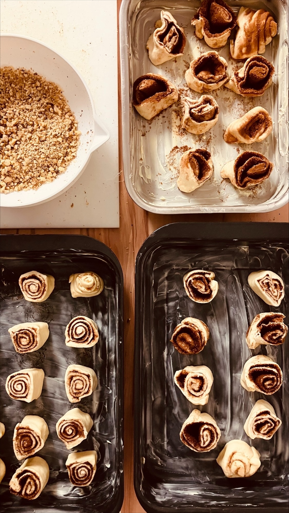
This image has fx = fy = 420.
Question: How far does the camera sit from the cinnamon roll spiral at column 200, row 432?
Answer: about 58.2 cm

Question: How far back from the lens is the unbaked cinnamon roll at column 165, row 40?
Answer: about 58.4 cm

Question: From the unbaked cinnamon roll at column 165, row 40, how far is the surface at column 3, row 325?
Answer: about 46.1 cm

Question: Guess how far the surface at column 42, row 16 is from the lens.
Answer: about 62.1 cm

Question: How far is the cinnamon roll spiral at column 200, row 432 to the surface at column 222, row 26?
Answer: about 56.8 cm

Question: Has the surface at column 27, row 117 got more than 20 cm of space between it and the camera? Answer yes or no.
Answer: yes

